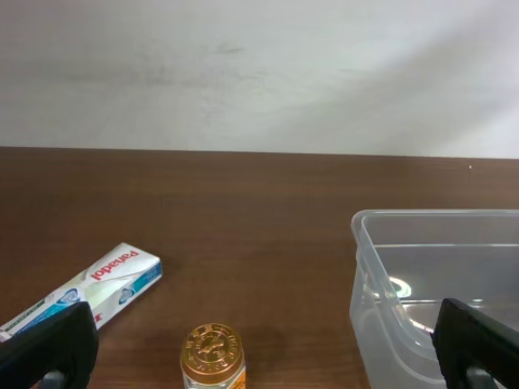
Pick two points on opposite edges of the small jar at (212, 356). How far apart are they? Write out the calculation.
Actual span ≈ 4.0 cm
Endpoints: (181, 356), (243, 356)
Span in pixels = 243 - 181 = 62 px
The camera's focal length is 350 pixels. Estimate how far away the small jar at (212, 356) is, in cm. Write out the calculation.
Depth = focal length × actual span / span in pixels = 350 × 4.0 / 62 = 22.6 cm
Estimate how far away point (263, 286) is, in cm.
34.7
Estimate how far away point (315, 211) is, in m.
0.47
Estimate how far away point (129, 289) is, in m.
0.31
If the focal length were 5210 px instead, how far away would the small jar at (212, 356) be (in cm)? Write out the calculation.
Depth = focal length × actual span / span in pixels = 5210 × 4.0 / 62 = 336.1 cm
